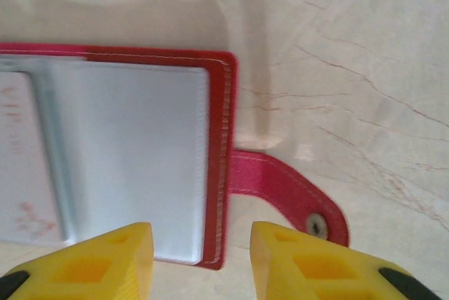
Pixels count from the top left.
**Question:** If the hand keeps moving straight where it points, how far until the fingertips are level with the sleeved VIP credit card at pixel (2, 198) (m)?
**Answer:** 0.044

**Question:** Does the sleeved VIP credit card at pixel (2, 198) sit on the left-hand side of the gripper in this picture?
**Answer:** yep

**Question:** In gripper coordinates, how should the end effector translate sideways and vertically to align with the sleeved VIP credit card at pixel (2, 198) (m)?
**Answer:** 0.093 to the left and 0.023 down

